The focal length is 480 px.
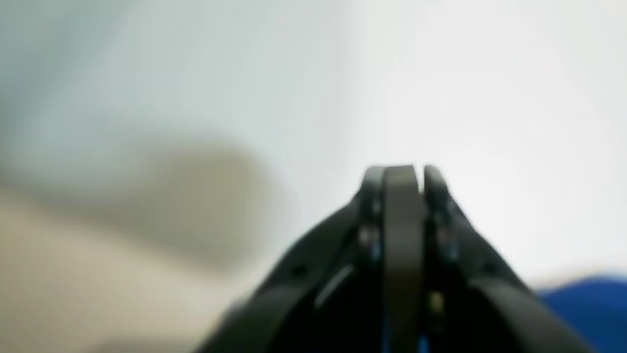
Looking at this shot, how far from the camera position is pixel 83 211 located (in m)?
0.180

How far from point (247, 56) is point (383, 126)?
2.25 inches

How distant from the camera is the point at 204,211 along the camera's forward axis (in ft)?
0.577

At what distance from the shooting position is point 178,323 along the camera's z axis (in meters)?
0.167

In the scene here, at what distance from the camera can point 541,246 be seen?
6.27 inches

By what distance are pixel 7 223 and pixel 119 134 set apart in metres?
0.047

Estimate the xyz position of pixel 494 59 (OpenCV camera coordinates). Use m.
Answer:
(0.070, -0.045, 0.179)

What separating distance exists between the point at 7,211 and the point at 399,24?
0.154m

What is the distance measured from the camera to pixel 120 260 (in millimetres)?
174

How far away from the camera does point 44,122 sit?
189mm

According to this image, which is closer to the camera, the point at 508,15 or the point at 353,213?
the point at 353,213

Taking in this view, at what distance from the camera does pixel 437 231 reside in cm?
9.5

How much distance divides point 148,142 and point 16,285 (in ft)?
0.210

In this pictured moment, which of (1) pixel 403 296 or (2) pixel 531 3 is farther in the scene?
(2) pixel 531 3

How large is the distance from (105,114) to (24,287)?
0.213ft

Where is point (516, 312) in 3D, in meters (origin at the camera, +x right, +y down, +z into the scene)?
(0.032, 0.021, 0.069)

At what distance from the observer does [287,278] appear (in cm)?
8.7

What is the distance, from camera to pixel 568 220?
0.160 meters

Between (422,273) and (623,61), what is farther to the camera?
(623,61)

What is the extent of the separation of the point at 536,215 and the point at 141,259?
140mm

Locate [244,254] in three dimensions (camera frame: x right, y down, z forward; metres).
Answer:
(-0.023, 0.028, 0.170)
